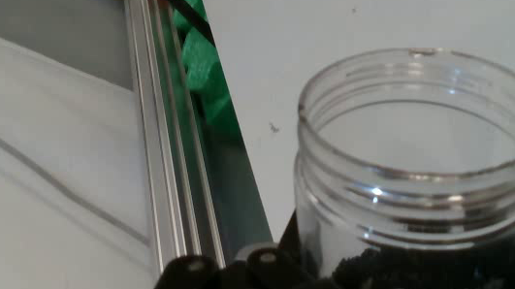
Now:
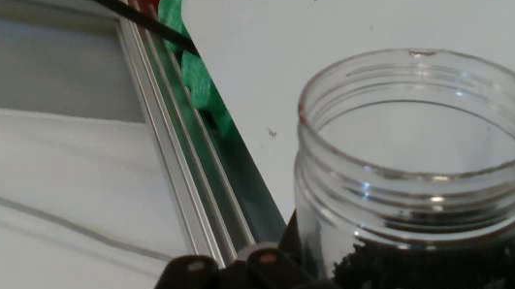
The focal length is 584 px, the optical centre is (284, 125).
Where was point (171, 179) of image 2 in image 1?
[147, 152]
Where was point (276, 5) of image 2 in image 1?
[310, 6]
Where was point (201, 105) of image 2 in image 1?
[194, 87]
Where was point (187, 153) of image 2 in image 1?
[171, 130]
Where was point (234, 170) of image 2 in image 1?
[211, 159]
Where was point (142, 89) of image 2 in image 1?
[137, 56]
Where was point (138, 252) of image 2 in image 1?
[97, 215]
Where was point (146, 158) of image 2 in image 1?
[125, 125]
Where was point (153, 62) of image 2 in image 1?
[156, 33]
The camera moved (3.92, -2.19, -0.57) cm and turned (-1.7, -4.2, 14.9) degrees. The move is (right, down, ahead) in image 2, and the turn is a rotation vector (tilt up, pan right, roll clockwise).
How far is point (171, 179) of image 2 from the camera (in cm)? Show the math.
Match in image 1: (147, 152)
Lens distortion: small
With the camera's turn undone = (147, 152) rotated by (1.7, 4.2, -14.9) degrees = (200, 163)
Disparity in x = 200 - 171 = 29 px
Pixels from centre = 200 - 284 = -84 px
Depth = (focal length × move right - pixels from centre × move ahead) / disparity = (584 × 3.92 - (-84) × (-0.57)) / 29 = (2289.28 - 47.88) / 29 = 2241.4 / 29 = 77.3 cm
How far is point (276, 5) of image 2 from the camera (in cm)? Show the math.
Match in image 1: (310, 6)
Lens distortion: small
With the camera's turn undone = (310, 6) rotated by (1.7, 4.2, -14.9) degrees = (319, -21)
Disparity in x = 319 - 276 = 43 px
Pixels from centre = 319 - 284 = 35 px
Depth = (focal length × move right - pixels from centre × move ahead) / disparity = (584 × 3.92 - 35 × (-0.57)) / 43 = (2289.28 - (-19.95)) / 43 = 2309.23 / 43 = 53.7 cm
